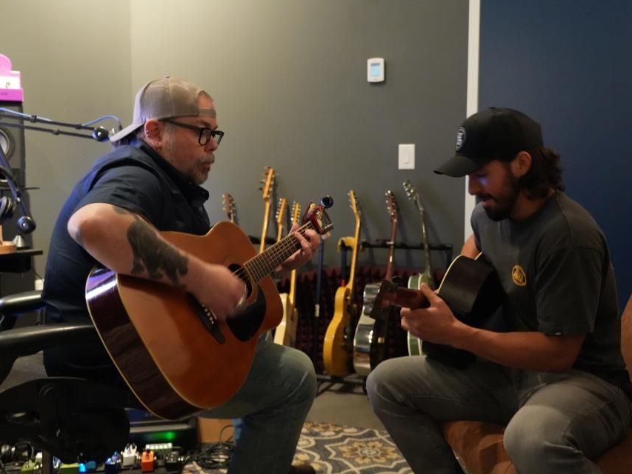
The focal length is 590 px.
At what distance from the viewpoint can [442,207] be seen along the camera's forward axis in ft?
11.0

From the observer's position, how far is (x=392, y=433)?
1803 mm

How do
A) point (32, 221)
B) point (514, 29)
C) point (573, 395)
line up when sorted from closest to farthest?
point (573, 395), point (32, 221), point (514, 29)

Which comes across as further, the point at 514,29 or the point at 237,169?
the point at 237,169

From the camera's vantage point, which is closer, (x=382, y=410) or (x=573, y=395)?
(x=573, y=395)

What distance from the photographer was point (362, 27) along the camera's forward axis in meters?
3.45

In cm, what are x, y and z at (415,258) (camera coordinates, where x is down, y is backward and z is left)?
(13, -343, -57)

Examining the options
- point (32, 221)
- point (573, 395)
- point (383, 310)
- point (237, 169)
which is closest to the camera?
point (573, 395)

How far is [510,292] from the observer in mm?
1676

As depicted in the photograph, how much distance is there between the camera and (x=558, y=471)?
1.32m

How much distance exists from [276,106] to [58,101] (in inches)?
49.4

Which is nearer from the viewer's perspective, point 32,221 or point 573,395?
point 573,395

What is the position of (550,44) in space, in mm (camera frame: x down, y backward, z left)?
(-1007, -3092, -1230)

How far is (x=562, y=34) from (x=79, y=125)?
95.3 inches

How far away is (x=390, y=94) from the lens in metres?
3.43

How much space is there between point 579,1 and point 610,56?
1.09 feet

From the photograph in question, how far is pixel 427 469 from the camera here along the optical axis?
68.9 inches

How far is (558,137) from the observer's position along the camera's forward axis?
3.10m

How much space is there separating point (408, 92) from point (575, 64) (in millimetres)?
882

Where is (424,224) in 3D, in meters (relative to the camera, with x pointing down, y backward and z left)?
(-0.07, -3.29, -0.61)

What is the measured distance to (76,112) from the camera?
3.50m

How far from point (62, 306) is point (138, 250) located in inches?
13.9

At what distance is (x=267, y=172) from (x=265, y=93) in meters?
0.50
